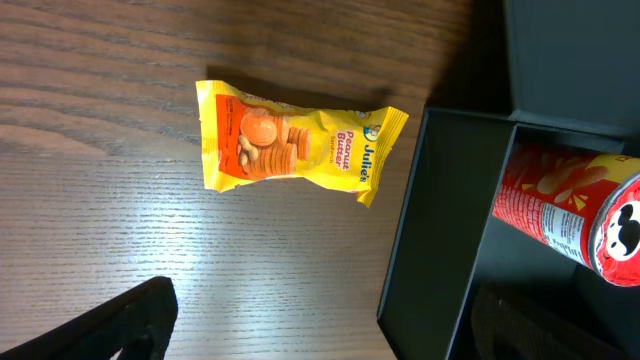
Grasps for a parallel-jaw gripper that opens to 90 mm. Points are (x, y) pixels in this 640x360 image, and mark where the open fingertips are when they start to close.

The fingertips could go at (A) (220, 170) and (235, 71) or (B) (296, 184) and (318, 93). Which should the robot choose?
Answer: B

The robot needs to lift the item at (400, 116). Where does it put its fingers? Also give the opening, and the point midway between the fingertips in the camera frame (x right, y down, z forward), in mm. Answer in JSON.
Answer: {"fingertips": [[294, 189], [307, 88]], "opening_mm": 66, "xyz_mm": [-14, -25, 210]}

